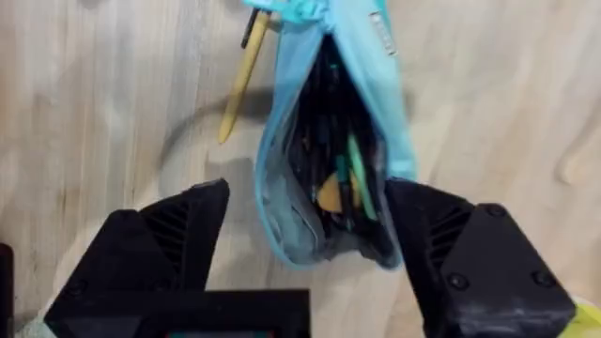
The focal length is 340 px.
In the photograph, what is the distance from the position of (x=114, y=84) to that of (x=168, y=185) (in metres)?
0.10

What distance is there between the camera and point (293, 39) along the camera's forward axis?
0.23 m

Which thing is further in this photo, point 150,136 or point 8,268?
point 8,268

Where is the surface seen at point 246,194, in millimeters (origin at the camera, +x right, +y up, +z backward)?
(-55, -29, -325)

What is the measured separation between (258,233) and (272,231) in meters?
0.10

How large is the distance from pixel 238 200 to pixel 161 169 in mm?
77

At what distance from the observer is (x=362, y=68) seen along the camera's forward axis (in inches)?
8.03

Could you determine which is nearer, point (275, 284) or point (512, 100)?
point (512, 100)

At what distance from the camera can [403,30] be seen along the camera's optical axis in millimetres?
289

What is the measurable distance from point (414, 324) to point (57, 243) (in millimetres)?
371

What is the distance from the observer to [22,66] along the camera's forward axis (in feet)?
0.95

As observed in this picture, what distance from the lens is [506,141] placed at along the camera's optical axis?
318 millimetres

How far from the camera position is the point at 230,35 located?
288mm

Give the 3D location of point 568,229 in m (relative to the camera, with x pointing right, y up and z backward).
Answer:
(0.265, -0.066, -0.345)

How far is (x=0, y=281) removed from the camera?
0.33 m

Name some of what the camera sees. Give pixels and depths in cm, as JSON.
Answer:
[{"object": "pen", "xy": [242, 80], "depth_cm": 29.3}, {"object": "bag", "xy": [329, 141], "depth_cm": 27.7}]

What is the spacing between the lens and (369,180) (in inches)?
11.22
